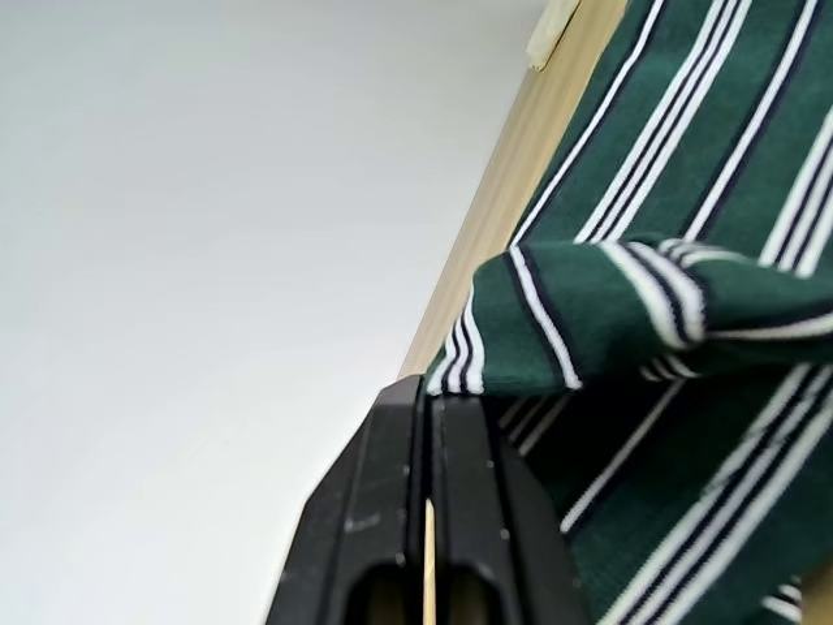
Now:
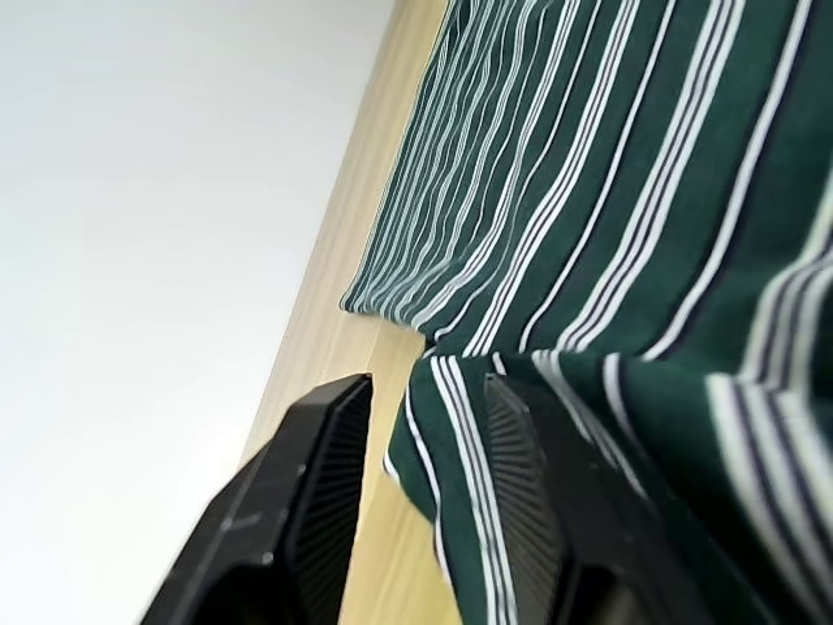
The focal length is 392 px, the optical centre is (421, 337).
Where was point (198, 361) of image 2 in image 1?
[339, 399]
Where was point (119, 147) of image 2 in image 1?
[303, 219]
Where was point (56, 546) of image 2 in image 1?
[210, 544]
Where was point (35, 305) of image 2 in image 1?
[228, 341]
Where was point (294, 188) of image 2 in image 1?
[436, 250]
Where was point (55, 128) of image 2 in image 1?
[259, 203]
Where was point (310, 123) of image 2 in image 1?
[456, 192]
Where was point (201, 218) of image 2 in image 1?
[356, 276]
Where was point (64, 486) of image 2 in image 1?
[225, 493]
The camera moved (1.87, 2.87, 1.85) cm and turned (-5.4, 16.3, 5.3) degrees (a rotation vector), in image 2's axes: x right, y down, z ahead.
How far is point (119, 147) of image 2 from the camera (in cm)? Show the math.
Same point in image 1: (303, 219)
Lens distortion: small
Without the rotation = (303, 219) rotated by (5.4, -16.3, -5.3) degrees = (143, 175)
Parallax in y = 175 - 147 = 28 px
Pixels from centre = 175 - 337 = -162 px
Depth = (focal length * move down - pixels from centre * move ahead) / parallax = (392 * 2.87 - (-162) * 1.85) / 28 = (1125.04 - (-299.7)) / 28 = 1424.74 / 28 = 50.9 cm
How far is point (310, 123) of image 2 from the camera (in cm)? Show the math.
Same point in image 1: (456, 192)
Lens distortion: small
Without the rotation = (456, 192) rotated by (5.4, -16.3, -5.3) degrees = (326, 147)
Parallax in y = 147 - 123 = 24 px
Pixels from centre = 147 - 337 = -190 px
Depth = (focal length * move down - pixels from centre * move ahead) / parallax = (392 * 2.87 - (-190) * 1.85) / 24 = (1125.04 - (-351.5)) / 24 = 1476.54 / 24 = 61.5 cm
